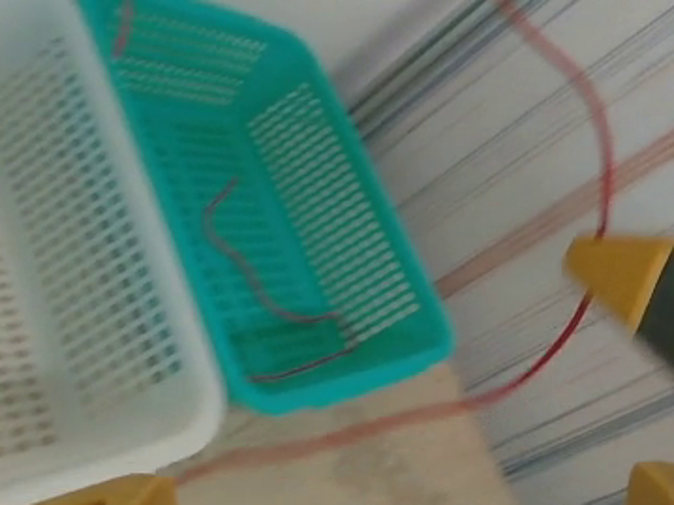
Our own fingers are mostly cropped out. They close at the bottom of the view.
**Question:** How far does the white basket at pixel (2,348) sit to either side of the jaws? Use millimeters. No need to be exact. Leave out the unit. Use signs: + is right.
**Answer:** -240

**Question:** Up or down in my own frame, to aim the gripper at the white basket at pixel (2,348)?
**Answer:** down

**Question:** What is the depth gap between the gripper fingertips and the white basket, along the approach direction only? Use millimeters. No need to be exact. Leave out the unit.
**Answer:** 298

